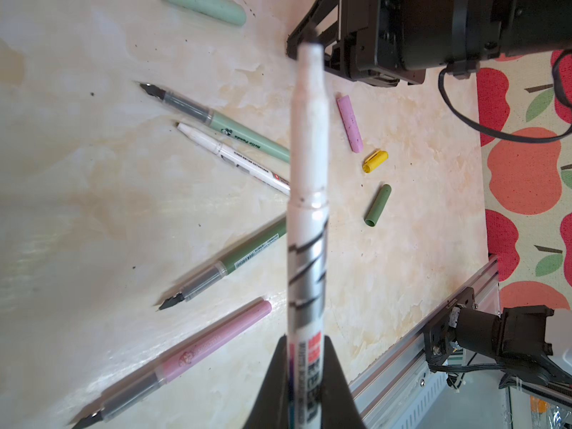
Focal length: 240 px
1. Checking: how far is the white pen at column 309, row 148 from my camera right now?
5.1cm.
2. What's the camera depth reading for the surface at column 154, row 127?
16.2cm.
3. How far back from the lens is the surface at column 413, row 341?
34.0cm.
